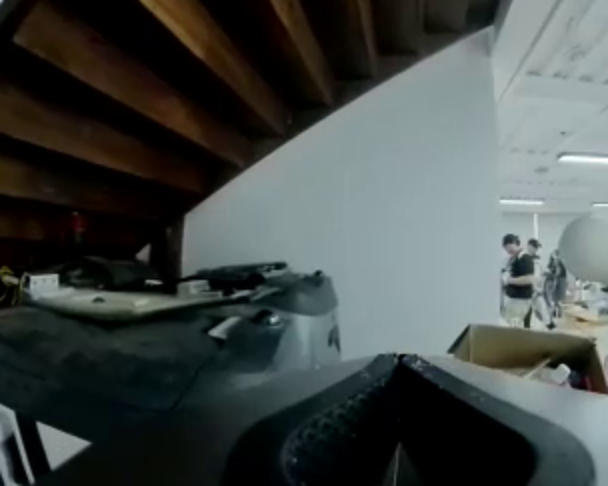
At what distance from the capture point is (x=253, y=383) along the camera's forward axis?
0.385 meters

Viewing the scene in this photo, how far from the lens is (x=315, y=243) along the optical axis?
5.083 feet

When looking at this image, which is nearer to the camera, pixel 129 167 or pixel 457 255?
pixel 129 167

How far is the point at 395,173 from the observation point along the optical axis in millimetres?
1431

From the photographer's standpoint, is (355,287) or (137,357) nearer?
(137,357)

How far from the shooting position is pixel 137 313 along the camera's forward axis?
0.469 m

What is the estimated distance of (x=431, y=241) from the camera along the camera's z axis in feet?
4.580

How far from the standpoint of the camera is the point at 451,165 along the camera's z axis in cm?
135.9

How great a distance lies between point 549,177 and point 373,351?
374.5 cm

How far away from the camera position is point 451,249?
1372 mm

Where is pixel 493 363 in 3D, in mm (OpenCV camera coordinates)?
(662, 469, 939)

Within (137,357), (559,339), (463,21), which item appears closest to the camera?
(137,357)

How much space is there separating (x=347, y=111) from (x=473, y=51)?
0.818 metres

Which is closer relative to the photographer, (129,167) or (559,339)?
(559,339)

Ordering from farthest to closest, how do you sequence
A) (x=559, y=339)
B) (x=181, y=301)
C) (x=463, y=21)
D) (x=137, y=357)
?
(x=463, y=21) → (x=559, y=339) → (x=181, y=301) → (x=137, y=357)

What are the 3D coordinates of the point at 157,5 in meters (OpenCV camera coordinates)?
(-0.429, -0.596, 0.661)

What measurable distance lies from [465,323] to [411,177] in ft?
2.627

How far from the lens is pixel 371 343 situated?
1.482 m

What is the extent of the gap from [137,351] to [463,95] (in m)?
1.680

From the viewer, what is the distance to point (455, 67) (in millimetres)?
1327

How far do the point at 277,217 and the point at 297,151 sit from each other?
359 mm

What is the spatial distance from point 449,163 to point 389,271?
2.081ft

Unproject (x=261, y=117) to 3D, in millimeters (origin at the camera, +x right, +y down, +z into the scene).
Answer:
(-213, -562, 1333)
